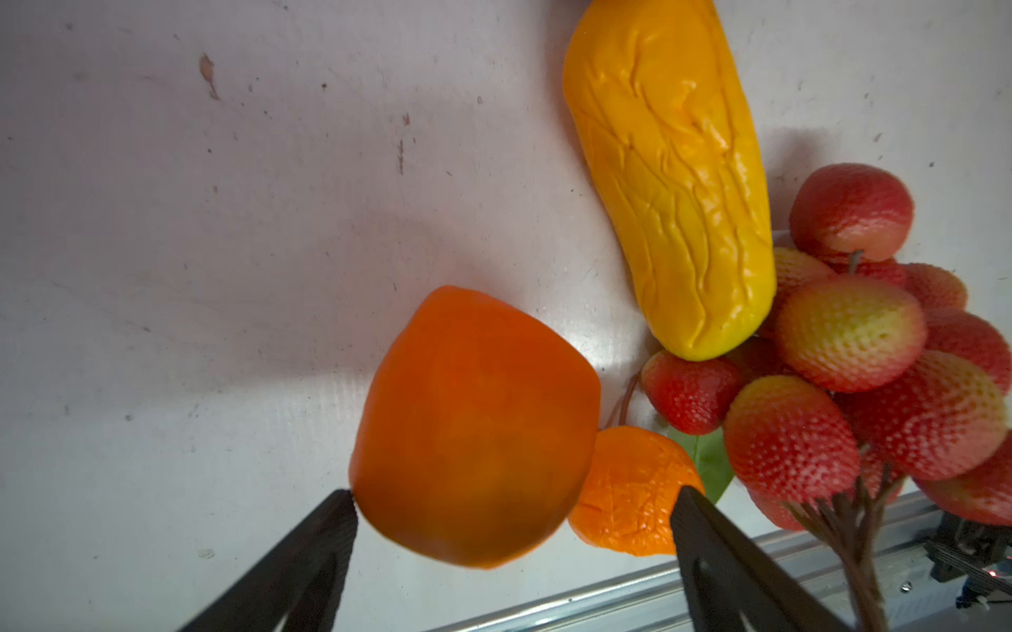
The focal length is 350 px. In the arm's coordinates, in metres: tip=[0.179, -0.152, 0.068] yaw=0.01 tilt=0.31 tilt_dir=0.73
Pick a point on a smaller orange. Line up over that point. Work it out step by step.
Smaller orange: pixel (629, 493)
Going straight down, the gripper lands at: (506, 515)
Offset right in the image ≈ 0.051 m
Offset up in the image ≈ -0.020 m (measured parallel to the ground, though from here the point appears above the landing spot)
Image right, in the arm's axes = (cos(yaw), sin(yaw)) = (cos(0.01), sin(0.01)) = (1.000, 0.010)
Image up, in the arm's axes = (-sin(yaw), cos(yaw)) = (-0.010, 1.000)
Move = offset right × image right + offset up × image up = 0.051 × (1.000, 0.010) + (-0.020) × (-0.010, 1.000) = (0.051, -0.019) m
Target = tip + move = (0.179, -0.152) + (0.051, -0.019) = (0.230, -0.171) m
Distance to move = √(0.051² + (-0.019)²) = 0.054 m
Lined up before moving (within 0.02 m)? 0.054 ≥ 0.02, so no
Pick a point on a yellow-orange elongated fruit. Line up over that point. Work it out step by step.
Yellow-orange elongated fruit: pixel (673, 181)
Going straight down, the gripper lands at: (506, 515)
Offset right in the image ≈ 0.063 m
Offset up in the image ≈ 0.081 m
Image right, in the arm's axes = (cos(yaw), sin(yaw)) = (cos(0.01), sin(0.01)) = (1.000, 0.010)
Image up, in the arm's axes = (-sin(yaw), cos(yaw)) = (-0.010, 1.000)
Move = offset right × image right + offset up × image up = 0.063 × (1.000, 0.010) + 0.081 × (-0.010, 1.000) = (0.062, 0.082) m
Target = tip + move = (0.179, -0.152) + (0.062, 0.082) = (0.241, -0.070) m
Distance to move = √(0.062² + 0.082²) = 0.103 m
Lined up before moving (within 0.02 m)? 0.103 ≥ 0.02, so no
